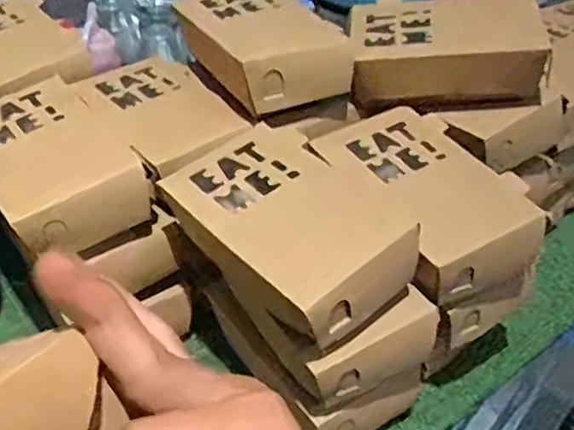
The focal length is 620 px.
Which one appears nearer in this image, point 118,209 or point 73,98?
point 118,209

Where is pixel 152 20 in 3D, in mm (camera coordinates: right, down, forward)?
(-126, -183, 580)

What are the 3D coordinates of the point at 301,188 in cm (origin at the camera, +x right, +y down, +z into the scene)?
(0.9, -1.7, 39.5)

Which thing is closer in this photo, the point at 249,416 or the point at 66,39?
the point at 249,416

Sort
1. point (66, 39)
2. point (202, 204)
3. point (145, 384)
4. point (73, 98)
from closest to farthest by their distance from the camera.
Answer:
point (145, 384) → point (202, 204) → point (73, 98) → point (66, 39)

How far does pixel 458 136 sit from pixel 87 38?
0.339 m

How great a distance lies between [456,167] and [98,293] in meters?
0.298

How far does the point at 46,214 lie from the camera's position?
382 millimetres

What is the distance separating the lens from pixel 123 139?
0.436 meters

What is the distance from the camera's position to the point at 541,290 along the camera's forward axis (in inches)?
23.22

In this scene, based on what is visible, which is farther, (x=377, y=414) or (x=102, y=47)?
(x=102, y=47)

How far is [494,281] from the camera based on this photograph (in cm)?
43.3

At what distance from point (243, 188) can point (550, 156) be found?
0.310 meters

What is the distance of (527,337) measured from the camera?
0.540 m

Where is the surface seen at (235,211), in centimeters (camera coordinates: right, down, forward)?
(-3.1, -0.2, 37.7)

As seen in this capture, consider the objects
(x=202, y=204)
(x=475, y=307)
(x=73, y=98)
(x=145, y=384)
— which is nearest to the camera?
(x=145, y=384)

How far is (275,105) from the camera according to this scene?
44.8 cm

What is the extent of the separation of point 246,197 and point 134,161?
0.082 m

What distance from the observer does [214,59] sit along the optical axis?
1.574 ft

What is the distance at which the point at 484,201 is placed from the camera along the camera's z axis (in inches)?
16.31

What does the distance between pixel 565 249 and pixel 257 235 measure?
1.277 feet

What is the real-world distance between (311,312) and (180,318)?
0.584ft

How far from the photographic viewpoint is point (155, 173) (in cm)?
42.1
